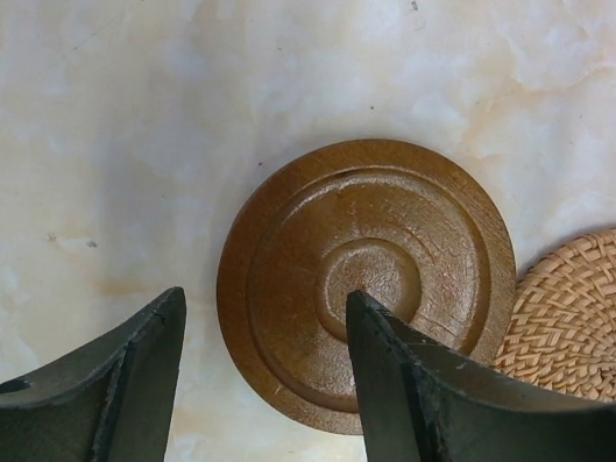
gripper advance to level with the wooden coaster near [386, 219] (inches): 1.2
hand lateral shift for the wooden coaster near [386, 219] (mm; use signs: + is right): 42
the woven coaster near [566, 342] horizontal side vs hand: right
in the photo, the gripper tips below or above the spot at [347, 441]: above
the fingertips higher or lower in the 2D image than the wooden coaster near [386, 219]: lower
